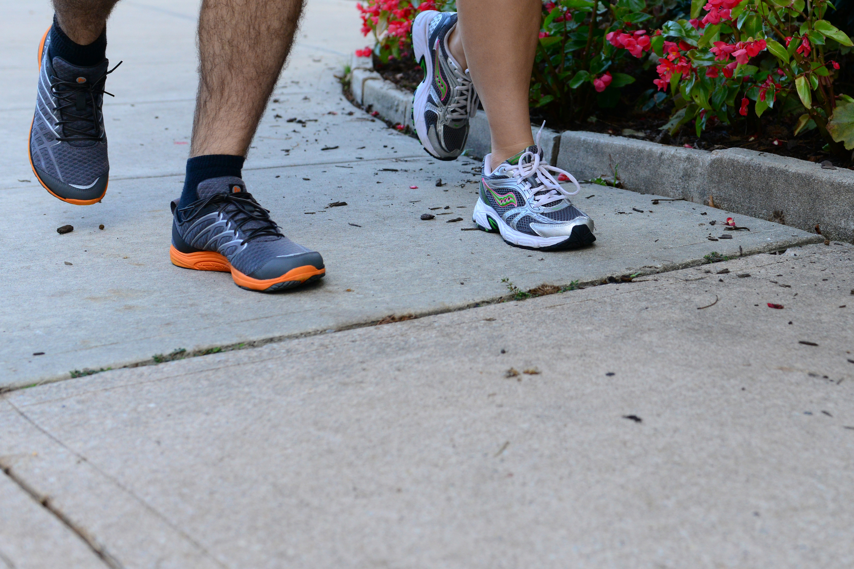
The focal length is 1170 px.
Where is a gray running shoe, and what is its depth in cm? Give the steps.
Position in the image: (69, 129)
Opposite edges: (48, 28), (76, 204)
Size in pixels = √((76 − 48)² + (204 − 28)²) = 178 px
Physical size ≈ 27.6 cm
Depth = focal length × physical size ÷ size in pixels = 1170 × 27.6 ÷ 178 = 181.4 cm
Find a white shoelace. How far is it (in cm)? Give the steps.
Position in the image: (540, 176)
Opposite edges: (519, 156), (563, 197)
Size in pixels = √((563 − 519)² + (197 − 156)²) = 60 px
Physical size ≈ 9.1 cm
Depth = focal length × physical size ÷ size in pixels = 1170 × 9.1 ÷ 60 = 177.4 cm
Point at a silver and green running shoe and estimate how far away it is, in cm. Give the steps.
Position in the image: (440, 89)
Opposite edges: (431, 10), (448, 159)
Size in pixels = √((448 − 431)² + (159 − 10)²) = 150 px
Physical size ≈ 26.4 cm
Depth = focal length × physical size ÷ size in pixels = 1170 × 26.4 ÷ 150 = 205.9 cm
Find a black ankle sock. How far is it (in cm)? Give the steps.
Position in the image: (207, 173)
Opposite edges: (178, 202), (241, 156)
Size in pixels = √((241 − 178)² + (202 − 156)²) = 78 px
Physical size ≈ 10.9 cm
Depth = focal length × physical size ÷ size in pixels = 1170 × 10.9 ÷ 78 = 163.5 cm
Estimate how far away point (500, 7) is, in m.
1.762
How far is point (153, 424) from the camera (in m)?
1.250
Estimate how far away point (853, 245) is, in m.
1.705
